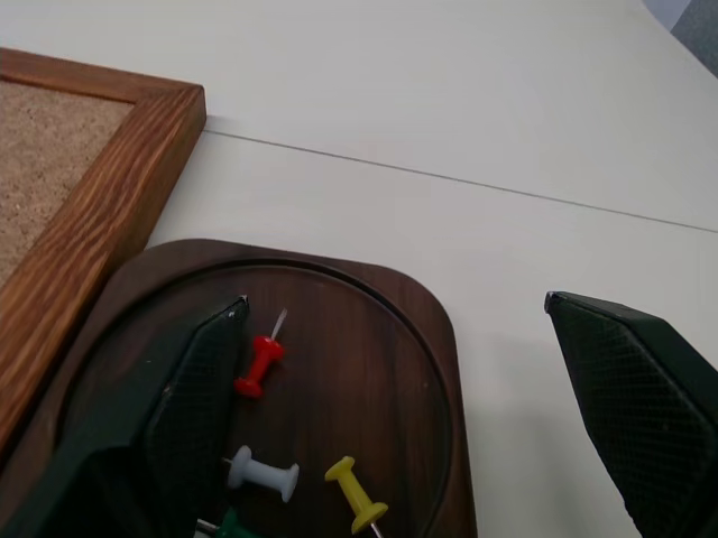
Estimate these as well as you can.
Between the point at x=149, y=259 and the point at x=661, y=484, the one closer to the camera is the point at x=661, y=484.
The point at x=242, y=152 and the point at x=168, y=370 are 119 millimetres apart.
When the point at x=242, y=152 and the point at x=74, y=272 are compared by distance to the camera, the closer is the point at x=74, y=272.
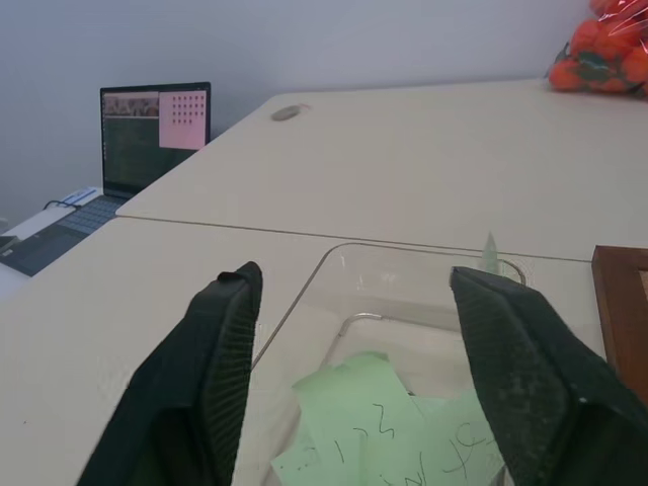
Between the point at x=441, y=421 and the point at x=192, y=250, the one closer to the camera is the point at x=441, y=421.
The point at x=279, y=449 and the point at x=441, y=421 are 77 millimetres apart.
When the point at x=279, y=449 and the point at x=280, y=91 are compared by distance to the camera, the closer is the point at x=279, y=449.
